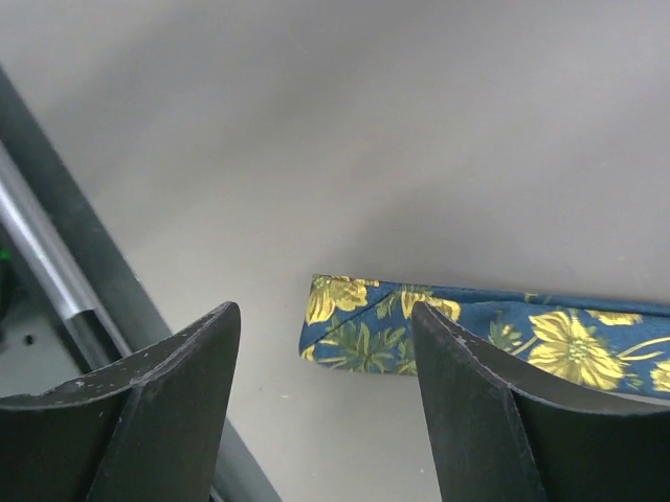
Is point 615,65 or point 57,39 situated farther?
point 57,39

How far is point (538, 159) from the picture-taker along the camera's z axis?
19.6 centimetres

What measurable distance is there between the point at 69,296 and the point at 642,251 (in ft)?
0.97

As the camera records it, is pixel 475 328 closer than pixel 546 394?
No

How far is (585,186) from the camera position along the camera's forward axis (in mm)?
193

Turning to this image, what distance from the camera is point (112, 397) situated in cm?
6.6

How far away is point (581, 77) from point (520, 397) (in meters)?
0.19

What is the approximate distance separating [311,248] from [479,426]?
0.458 ft

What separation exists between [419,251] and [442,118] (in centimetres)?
6.7

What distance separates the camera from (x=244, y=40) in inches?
8.49

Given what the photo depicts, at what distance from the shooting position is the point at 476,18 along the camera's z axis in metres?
0.20

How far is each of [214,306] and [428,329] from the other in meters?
0.13

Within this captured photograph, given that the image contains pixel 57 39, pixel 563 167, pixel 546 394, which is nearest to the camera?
pixel 546 394

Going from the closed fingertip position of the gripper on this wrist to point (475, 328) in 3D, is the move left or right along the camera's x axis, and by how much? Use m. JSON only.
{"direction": "right", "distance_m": 0.064}

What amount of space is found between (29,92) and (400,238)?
0.23 metres

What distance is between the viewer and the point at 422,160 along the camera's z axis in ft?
0.67

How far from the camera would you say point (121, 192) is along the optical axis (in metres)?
0.22

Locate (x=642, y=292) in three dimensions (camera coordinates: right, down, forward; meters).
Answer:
(0.144, 0.018, 0.190)

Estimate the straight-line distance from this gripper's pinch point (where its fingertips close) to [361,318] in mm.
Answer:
20

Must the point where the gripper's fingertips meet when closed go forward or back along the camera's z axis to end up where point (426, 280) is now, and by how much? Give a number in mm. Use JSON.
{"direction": "forward", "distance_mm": 54}

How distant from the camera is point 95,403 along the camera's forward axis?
0.200 ft

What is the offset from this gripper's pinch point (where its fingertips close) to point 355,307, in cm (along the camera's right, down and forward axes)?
(1.2, 0.1, 1.4)

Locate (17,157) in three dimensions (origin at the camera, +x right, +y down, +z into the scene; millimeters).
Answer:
(-188, -57, 239)

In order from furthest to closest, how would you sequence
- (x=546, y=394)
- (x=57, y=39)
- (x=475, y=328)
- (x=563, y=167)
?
(x=57, y=39)
(x=563, y=167)
(x=475, y=328)
(x=546, y=394)

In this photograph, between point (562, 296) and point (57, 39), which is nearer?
point (562, 296)

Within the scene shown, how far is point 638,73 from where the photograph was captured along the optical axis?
19.0 centimetres

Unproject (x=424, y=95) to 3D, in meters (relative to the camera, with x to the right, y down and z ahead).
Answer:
(0.045, -0.079, 0.203)
